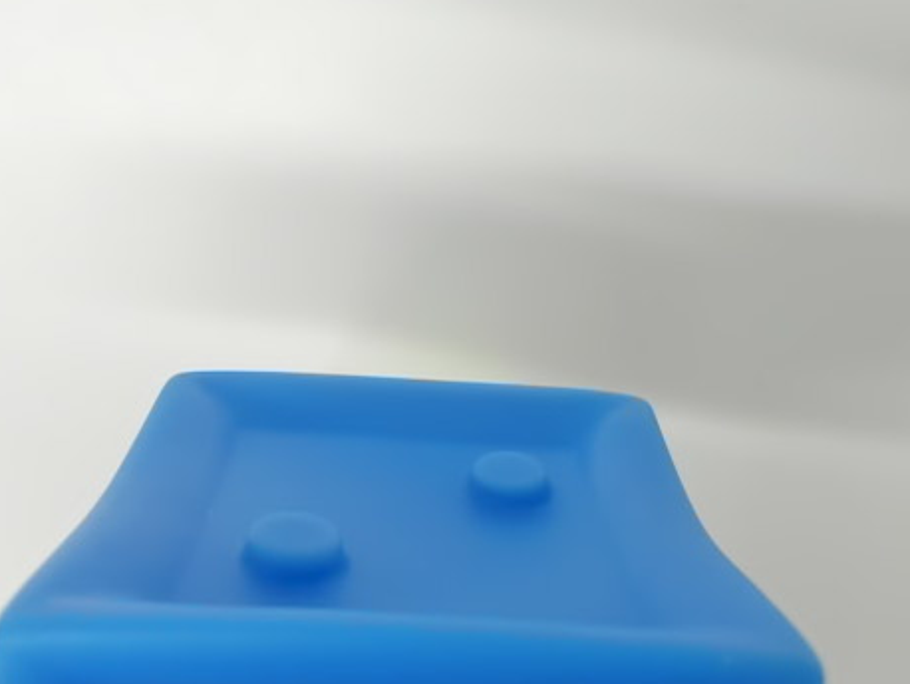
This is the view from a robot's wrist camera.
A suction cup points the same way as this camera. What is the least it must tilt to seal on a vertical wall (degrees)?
Roughly 74°
